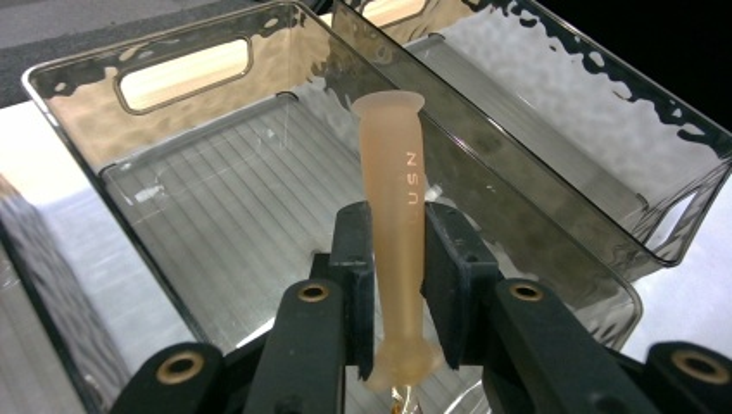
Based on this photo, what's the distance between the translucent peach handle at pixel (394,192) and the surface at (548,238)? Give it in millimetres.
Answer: About 128 mm
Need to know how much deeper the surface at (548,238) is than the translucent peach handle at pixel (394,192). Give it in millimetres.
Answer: About 94 mm
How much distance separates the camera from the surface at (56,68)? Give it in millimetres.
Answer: About 177 mm
